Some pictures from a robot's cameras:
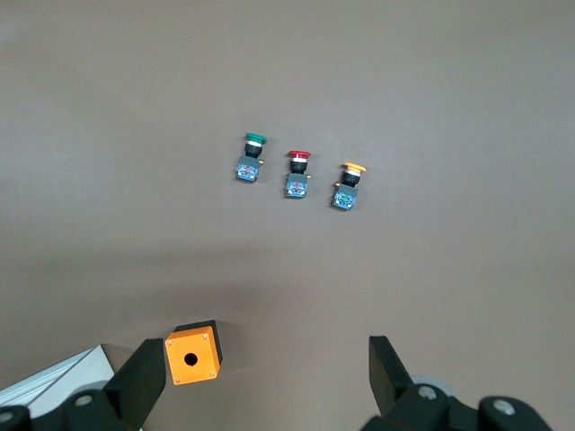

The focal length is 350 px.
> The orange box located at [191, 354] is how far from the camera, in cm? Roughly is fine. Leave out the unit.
57
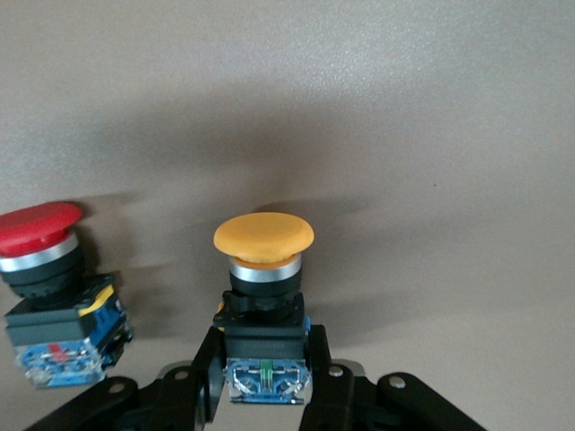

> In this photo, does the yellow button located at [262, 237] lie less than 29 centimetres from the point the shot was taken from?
yep
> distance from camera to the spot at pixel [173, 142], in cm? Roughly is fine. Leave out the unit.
15
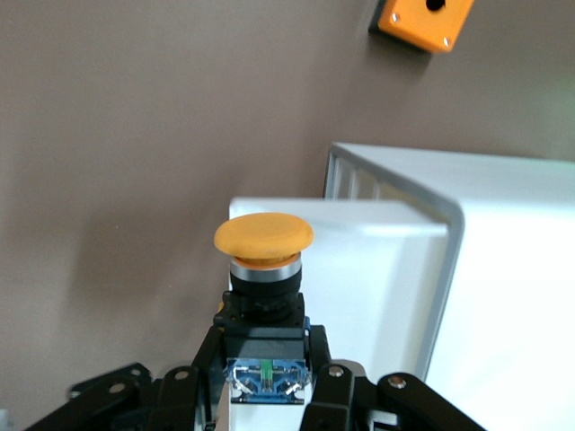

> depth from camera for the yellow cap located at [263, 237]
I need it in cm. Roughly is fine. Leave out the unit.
13
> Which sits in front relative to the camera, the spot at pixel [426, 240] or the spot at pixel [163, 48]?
spot at pixel [426, 240]
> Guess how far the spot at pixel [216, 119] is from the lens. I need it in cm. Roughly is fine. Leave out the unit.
42
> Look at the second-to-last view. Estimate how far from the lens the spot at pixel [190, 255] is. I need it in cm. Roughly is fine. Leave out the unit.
17
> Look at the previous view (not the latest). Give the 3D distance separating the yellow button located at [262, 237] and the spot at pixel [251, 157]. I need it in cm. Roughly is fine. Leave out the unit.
4
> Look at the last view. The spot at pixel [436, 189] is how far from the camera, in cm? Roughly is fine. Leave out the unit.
22
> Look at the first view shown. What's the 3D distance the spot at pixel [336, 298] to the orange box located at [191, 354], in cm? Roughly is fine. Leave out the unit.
27
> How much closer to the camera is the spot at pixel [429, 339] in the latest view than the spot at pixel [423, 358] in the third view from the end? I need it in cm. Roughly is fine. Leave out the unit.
43
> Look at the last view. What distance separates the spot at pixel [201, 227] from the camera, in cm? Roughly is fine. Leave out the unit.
47
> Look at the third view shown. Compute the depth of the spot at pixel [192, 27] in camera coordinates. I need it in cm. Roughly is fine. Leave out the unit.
38
